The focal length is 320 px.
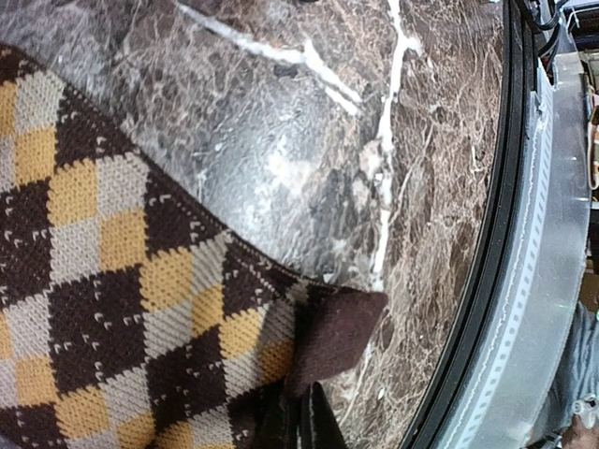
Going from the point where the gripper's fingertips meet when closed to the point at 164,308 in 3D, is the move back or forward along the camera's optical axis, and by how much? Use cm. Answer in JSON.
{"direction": "back", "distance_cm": 1.9}

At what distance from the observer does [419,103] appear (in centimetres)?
12.6

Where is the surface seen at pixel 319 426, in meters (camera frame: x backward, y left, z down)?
(-0.066, -0.007, 0.048)

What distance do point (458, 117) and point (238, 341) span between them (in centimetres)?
14.6

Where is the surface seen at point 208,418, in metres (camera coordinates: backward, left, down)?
(-0.081, 0.024, 0.057)

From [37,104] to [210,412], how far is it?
93 millimetres

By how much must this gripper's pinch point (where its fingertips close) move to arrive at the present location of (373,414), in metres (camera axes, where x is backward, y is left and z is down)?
(-0.038, -0.036, 0.035)

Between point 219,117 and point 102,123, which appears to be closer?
point 102,123

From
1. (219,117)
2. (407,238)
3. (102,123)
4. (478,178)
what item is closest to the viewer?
(102,123)

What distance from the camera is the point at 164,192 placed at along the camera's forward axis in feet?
0.24

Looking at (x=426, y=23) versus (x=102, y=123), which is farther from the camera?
(x=426, y=23)

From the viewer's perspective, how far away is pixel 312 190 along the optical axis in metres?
0.10

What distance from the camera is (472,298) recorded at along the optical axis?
167 mm

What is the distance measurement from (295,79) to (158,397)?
10.0cm

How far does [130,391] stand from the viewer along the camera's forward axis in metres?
0.07

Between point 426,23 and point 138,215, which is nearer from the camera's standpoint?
point 138,215

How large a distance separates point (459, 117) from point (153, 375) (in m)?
0.17

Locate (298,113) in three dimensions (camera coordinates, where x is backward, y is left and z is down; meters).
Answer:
(-0.096, -0.002, -0.035)

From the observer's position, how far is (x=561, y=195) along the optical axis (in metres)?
0.27

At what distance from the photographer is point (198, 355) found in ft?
0.26

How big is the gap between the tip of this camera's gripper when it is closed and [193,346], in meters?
0.04

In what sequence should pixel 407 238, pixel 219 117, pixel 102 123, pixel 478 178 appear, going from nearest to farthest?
pixel 102 123
pixel 219 117
pixel 407 238
pixel 478 178

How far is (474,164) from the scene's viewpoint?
15.5cm

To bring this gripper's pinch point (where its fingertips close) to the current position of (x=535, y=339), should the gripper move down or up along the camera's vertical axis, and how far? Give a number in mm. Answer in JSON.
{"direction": "down", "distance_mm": 71}

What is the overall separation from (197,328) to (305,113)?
0.07 metres

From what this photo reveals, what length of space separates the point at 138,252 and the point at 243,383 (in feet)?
0.16

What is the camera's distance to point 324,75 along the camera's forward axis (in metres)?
0.10
